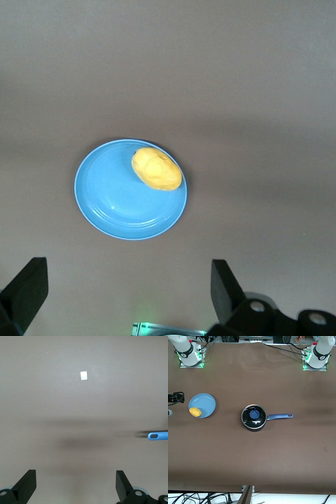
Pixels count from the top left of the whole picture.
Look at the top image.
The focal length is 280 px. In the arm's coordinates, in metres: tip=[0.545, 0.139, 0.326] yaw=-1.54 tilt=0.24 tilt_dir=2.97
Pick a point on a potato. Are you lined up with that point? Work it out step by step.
Potato: pixel (156, 169)
Where the gripper would land: (151, 132)
Error right in the image ≈ 0.011 m
Error up in the image ≈ -0.046 m
Image right, in the arm's axes = (cos(yaw), sin(yaw)) = (cos(-1.54), sin(-1.54)) = (0.031, -1.000)
Image up, in the arm's axes = (-sin(yaw), cos(yaw)) = (1.000, 0.031)
Move = error right · image right + error up · image up = 0.011 · (0.031, -1.000) + (-0.046) · (1.000, 0.031) = (-0.046, -0.012) m
Goal = tip + move = (0.545, 0.139) + (-0.046, -0.012) = (0.499, 0.127) m
Length of the move = √((-0.046)² + (-0.012)²) = 0.048 m
Lined up (within 0.02 m)? 0.048 ≥ 0.02, so no
